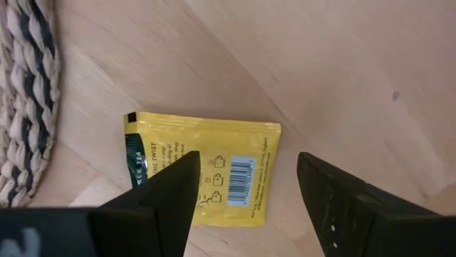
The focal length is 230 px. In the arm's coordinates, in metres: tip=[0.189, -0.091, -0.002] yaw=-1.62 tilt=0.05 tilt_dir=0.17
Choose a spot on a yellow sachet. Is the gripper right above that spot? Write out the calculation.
Yellow sachet: pixel (235, 143)
Going straight down, the gripper lands at: (247, 156)
Offset right in the picture ≈ -0.005 m
Offset up in the picture ≈ 0.008 m
Picture right, in the arm's axes = (cos(yaw), sin(yaw)) = (cos(-1.62), sin(-1.62)) = (-0.049, -0.999)
Picture up, in the arm's axes = (-sin(yaw), cos(yaw)) = (0.999, -0.049)
Move = offset right * picture right + offset up * picture up = -0.005 * (-0.049, -0.999) + 0.008 * (0.999, -0.049) = (0.008, 0.005) m
Target = tip + move = (0.189, -0.091) + (0.008, 0.005) = (0.197, -0.086) m
Length of the move = sqrt(0.008^2 + 0.005^2) = 0.009 m
Lined up (within 0.02 m)? 0.009 < 0.02, so yes
